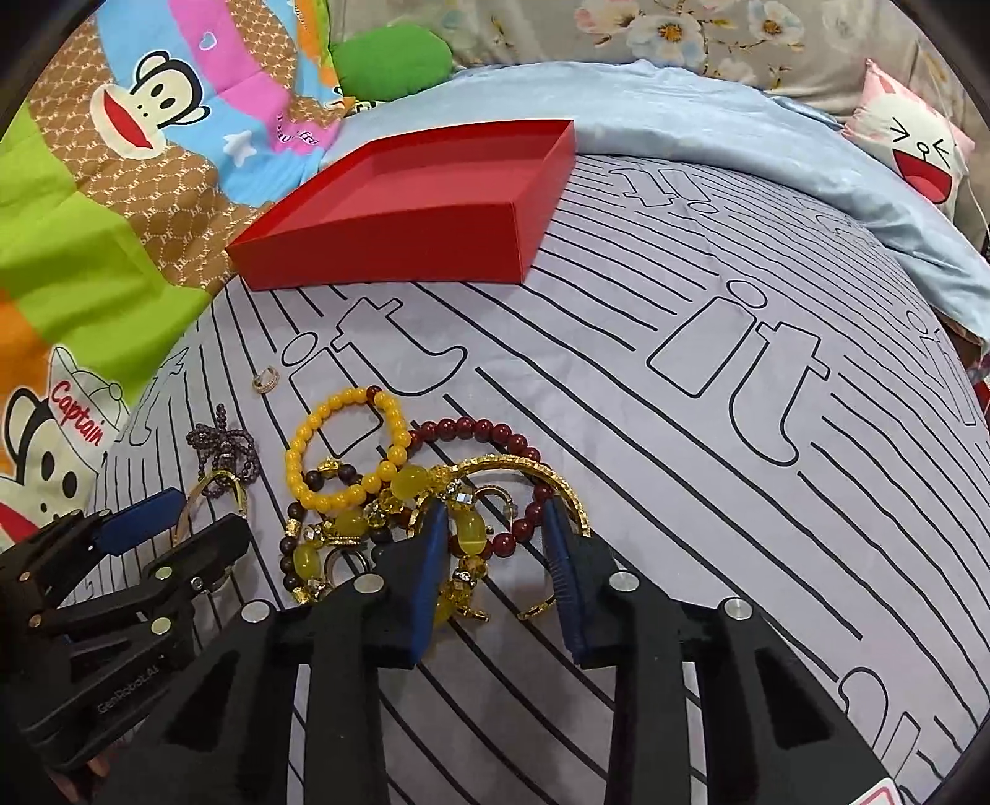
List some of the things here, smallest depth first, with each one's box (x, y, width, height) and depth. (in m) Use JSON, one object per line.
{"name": "dark red bead bracelet", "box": [407, 416, 147, 143], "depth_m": 0.125}
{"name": "gold bangle", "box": [444, 454, 148, 84], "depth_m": 0.129}
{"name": "small gold ring", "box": [473, 484, 45, 40], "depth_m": 0.133}
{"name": "gold bangle", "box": [170, 469, 78, 78], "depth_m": 0.142}
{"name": "small gold ring", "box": [252, 366, 28, 28], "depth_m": 0.197}
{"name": "red box", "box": [227, 120, 348, 170], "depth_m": 0.233}

